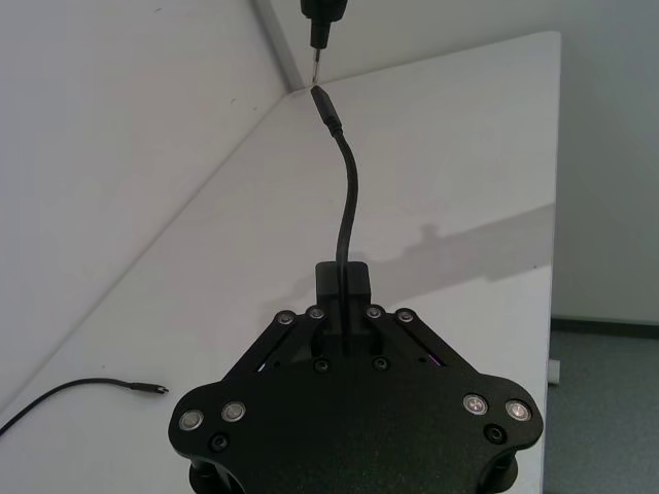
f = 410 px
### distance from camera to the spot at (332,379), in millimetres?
109 mm

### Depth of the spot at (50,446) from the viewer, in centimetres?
37.3 cm

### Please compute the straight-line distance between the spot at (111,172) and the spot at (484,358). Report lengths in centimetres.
54.2 cm

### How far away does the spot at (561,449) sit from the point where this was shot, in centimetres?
100.1 cm

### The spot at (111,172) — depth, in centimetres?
57.4 cm

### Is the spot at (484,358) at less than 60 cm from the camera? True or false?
True

